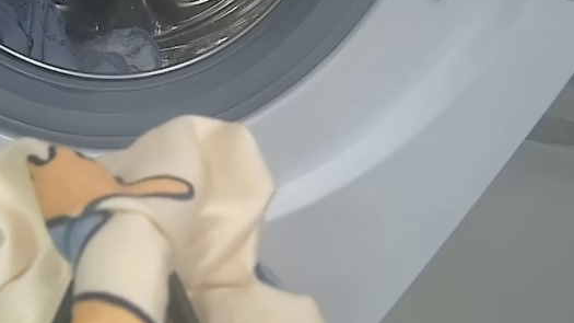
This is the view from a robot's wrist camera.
The surface at [300, 37] has a depth from the camera of 13.0 inches.
The distance from the camera to the surface at [314, 125] is 14.6 inches.
The surface at [375, 199] appears at a camera distance of 15.8 inches.
